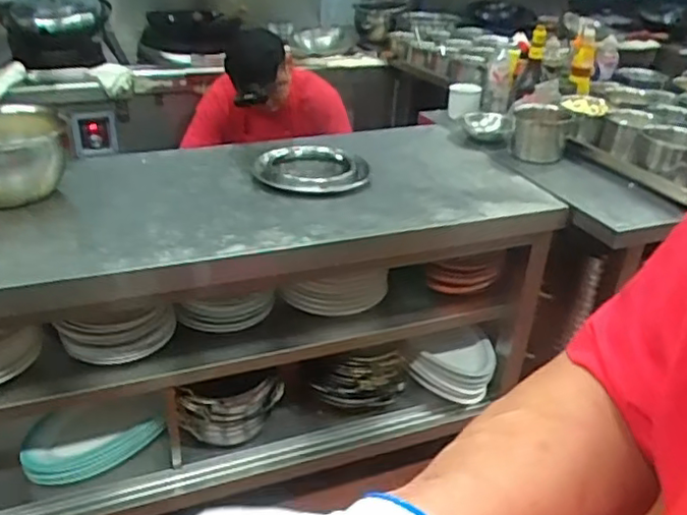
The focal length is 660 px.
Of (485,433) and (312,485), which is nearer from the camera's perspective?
(485,433)

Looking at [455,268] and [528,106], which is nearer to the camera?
[455,268]

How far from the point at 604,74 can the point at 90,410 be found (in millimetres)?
1956

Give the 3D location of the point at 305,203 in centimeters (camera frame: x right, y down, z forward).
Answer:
(-8.1, -11.8, 141.8)

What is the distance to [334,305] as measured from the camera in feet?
4.996

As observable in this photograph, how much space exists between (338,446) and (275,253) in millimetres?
612

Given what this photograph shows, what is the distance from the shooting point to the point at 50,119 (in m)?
1.558

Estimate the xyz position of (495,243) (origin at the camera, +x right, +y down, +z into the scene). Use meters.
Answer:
(0.340, -0.031, 1.472)

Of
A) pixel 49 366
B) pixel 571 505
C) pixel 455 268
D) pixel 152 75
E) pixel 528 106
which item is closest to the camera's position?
pixel 571 505

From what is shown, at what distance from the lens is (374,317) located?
156.2 cm

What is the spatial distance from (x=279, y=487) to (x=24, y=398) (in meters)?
0.611

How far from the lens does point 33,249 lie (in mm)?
1226

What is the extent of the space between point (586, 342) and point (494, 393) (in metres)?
1.392

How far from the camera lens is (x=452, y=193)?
1.490m

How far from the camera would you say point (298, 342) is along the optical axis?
149.4 cm

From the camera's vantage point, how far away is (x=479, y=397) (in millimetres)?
1709

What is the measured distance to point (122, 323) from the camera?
4.412ft

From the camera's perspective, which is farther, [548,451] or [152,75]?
[152,75]

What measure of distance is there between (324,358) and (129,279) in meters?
0.522

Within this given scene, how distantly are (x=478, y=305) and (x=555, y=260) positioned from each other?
217mm

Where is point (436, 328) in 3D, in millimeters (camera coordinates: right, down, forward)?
(229, 175, 1627)

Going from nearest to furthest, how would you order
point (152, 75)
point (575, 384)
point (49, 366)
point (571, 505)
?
point (571, 505), point (575, 384), point (49, 366), point (152, 75)

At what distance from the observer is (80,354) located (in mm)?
1380
